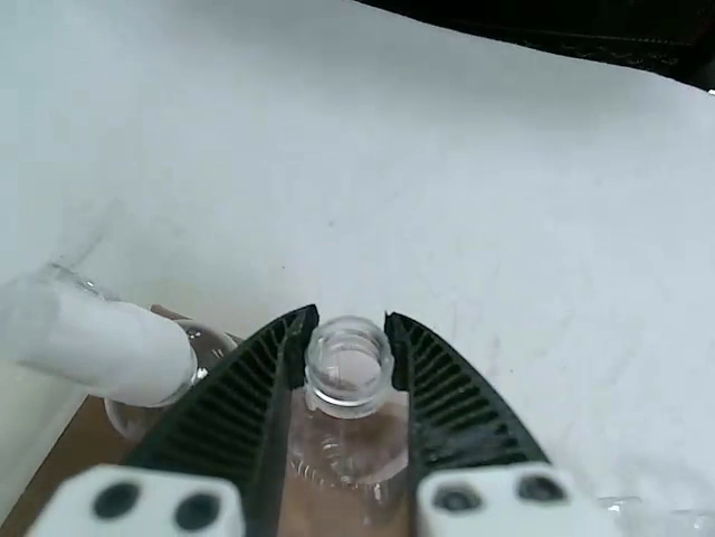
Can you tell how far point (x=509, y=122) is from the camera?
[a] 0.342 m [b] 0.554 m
a
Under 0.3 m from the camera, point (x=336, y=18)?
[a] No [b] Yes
a
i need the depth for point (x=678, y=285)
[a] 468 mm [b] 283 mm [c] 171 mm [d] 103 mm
b
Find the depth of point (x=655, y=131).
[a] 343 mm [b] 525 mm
a
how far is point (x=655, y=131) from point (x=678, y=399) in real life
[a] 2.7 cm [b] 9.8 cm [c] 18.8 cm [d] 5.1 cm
c
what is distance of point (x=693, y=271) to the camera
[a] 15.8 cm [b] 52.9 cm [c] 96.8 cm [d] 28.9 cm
d
